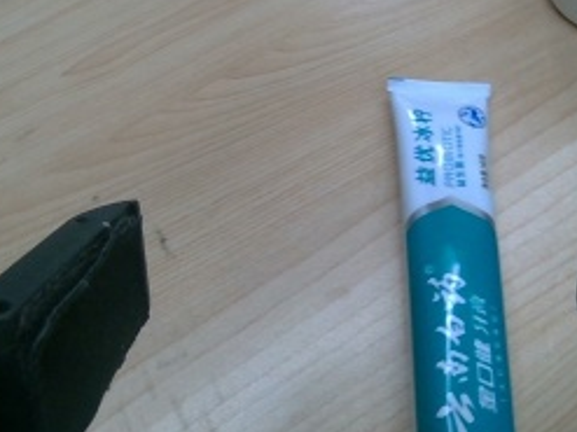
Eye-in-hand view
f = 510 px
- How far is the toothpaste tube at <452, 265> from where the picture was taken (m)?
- 0.178 m
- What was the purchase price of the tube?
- The photo cannot show that.
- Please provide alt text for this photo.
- A green and white tube with Chinese lettering lies on a light wood-grain surface, with a dark gripper part at the left edge.
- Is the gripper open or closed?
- This cannot be determined with certainty, as only one dark part at the left edge is visible.
